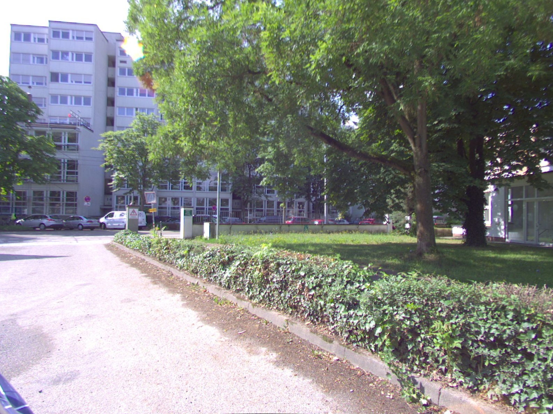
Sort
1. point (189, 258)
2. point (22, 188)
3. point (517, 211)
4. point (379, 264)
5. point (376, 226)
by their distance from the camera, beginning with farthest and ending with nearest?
point (22, 188) → point (376, 226) → point (517, 211) → point (379, 264) → point (189, 258)

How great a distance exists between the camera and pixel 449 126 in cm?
955

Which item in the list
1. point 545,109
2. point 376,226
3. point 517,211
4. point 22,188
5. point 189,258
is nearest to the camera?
point 189,258

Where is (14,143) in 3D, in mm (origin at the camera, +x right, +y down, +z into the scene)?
(-25801, -6061, 33189)

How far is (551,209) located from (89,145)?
4473 cm

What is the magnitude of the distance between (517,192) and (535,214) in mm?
2273

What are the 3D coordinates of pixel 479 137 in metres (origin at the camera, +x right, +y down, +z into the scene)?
(10.87, -3.62, 18.77)

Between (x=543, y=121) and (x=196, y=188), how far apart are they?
140ft

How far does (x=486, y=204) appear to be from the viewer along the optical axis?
1540 cm

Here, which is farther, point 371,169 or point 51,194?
point 51,194

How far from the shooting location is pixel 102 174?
4641cm

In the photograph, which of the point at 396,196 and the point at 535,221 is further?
the point at 535,221

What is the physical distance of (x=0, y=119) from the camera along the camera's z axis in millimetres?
27909

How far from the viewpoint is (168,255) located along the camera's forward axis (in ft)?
32.3

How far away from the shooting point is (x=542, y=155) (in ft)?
42.1

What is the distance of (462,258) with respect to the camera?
29.5ft

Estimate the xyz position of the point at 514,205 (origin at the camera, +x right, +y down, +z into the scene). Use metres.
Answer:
(14.07, -0.06, 20.82)

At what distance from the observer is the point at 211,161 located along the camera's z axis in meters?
14.3

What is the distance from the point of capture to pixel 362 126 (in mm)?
11120

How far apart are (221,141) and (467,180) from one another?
10872 mm

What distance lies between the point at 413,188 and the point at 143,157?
33.5 m

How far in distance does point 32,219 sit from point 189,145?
2979 centimetres

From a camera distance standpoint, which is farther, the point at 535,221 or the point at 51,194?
the point at 51,194
